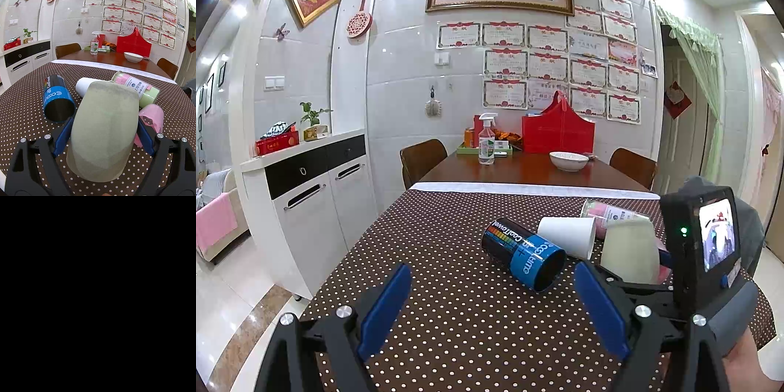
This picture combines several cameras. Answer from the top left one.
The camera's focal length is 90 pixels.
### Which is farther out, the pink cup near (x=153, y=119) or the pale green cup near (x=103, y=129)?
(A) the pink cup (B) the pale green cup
(A)

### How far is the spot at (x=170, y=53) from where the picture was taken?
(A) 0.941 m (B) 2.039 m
(A)

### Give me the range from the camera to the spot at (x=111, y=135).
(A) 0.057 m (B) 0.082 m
(B)

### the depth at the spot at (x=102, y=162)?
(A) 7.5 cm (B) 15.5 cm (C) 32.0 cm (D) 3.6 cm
(A)

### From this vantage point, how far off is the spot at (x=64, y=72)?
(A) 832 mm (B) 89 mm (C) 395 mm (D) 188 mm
(C)

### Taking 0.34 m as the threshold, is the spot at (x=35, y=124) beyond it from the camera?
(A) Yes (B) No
(B)

